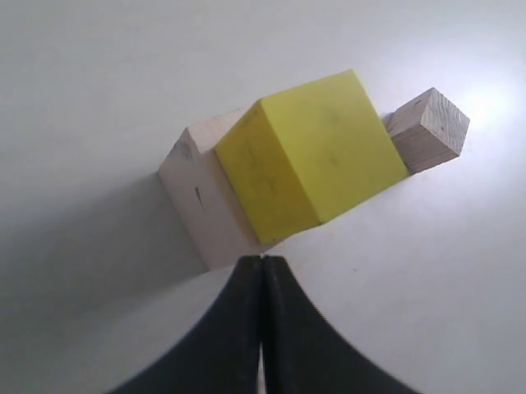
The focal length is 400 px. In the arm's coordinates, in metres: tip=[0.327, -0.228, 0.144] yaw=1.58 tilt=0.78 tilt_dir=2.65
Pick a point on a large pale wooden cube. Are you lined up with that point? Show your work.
Large pale wooden cube: pixel (198, 186)
Where the gripper would land if lowered vertically: (152, 297)
Gap right in the image: about 0.010 m
Gap up in the image: about 0.061 m
Image right, in the arm's axes = (cos(yaw), sin(yaw)) = (cos(1.58), sin(1.58)) = (-0.009, 1.000)
Image up, in the arm's axes = (-sin(yaw), cos(yaw)) = (-1.000, -0.009)
Move = gap right * image right + gap up * image up = 0.010 * (-0.009, 1.000) + 0.061 * (-1.000, -0.009) = (-0.061, 0.009) m
Goal = tip + move = (0.327, -0.228) + (-0.061, 0.009) = (0.266, -0.219) m
Length of the move = sqrt((-0.061)^2 + 0.009^2) = 0.062 m
Lined up (within 0.02 m)? 0.062 >= 0.02, so no
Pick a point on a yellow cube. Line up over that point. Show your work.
Yellow cube: pixel (311, 151)
Where the gripper would land if lowered vertically: (152, 297)
Gap right in the image: about 0.035 m
Gap up in the image: about 0.058 m
Image right, in the arm's axes = (cos(yaw), sin(yaw)) = (cos(1.58), sin(1.58)) = (-0.009, 1.000)
Image up, in the arm's axes = (-sin(yaw), cos(yaw)) = (-1.000, -0.009)
Move = gap right * image right + gap up * image up = 0.035 * (-0.009, 1.000) + 0.058 * (-1.000, -0.009) = (-0.058, 0.034) m
Goal = tip + move = (0.327, -0.228) + (-0.058, 0.034) = (0.269, -0.194) m
Length of the move = sqrt((-0.058)^2 + 0.034^2) = 0.067 m
Lined up before moving (within 0.02 m)? 0.067 >= 0.02, so no
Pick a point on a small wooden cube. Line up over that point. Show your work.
Small wooden cube: pixel (428, 127)
Where the gripper would land if lowered vertically: (152, 297)
Gap right in the image: about 0.213 m
Gap up in the image: about 0.143 m
Image right, in the arm's axes = (cos(yaw), sin(yaw)) = (cos(1.58), sin(1.58)) = (-0.009, 1.000)
Image up, in the arm's axes = (-sin(yaw), cos(yaw)) = (-1.000, -0.009)
Move = gap right * image right + gap up * image up = 0.213 * (-0.009, 1.000) + 0.143 * (-1.000, -0.009) = (-0.145, 0.212) m
Goal = tip + move = (0.327, -0.228) + (-0.145, 0.212) = (0.182, -0.016) m
Length of the move = sqrt((-0.145)^2 + 0.212^2) = 0.257 m
Lined up before moving (within 0.02 m)? 0.257 >= 0.02, so no
